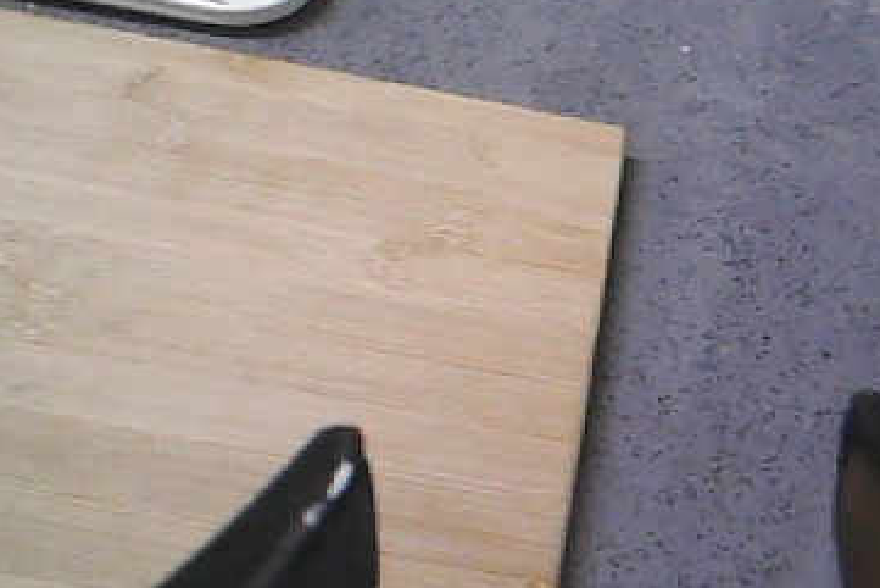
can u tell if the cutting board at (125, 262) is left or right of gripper left
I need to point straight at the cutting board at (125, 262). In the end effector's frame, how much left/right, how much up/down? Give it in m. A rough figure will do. left 0.15, then down 0.08
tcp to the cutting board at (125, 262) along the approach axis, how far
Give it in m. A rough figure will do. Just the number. 0.23
